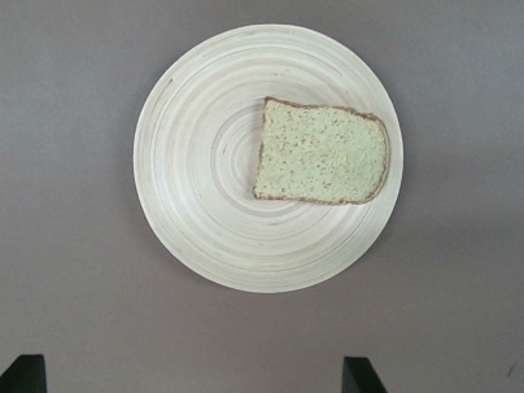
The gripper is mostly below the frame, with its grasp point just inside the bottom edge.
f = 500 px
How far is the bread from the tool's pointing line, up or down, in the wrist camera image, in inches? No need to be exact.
up 3 inches
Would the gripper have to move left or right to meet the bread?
right
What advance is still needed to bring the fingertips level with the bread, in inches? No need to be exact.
16 inches
